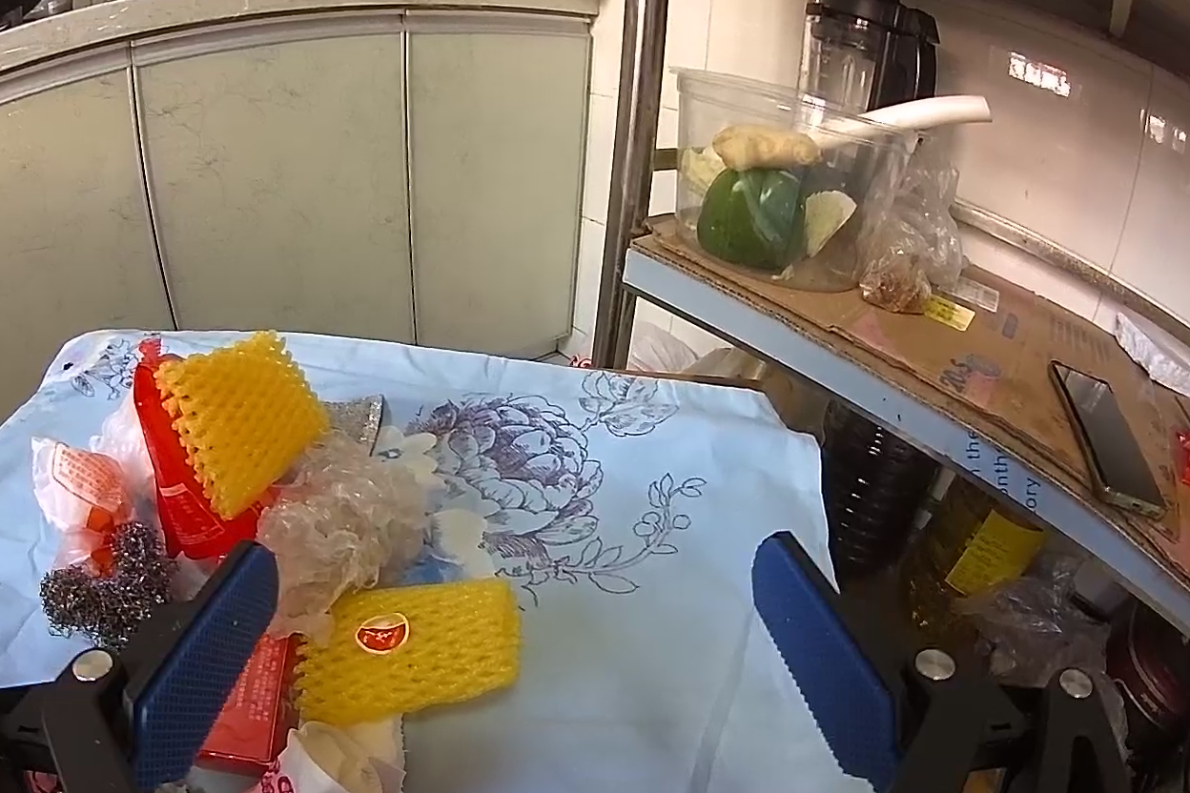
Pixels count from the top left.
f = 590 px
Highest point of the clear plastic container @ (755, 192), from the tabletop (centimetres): 18
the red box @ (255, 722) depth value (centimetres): 16
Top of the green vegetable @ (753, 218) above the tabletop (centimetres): 12
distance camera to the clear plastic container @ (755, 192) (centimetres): 42
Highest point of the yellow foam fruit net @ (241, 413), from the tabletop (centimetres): 11
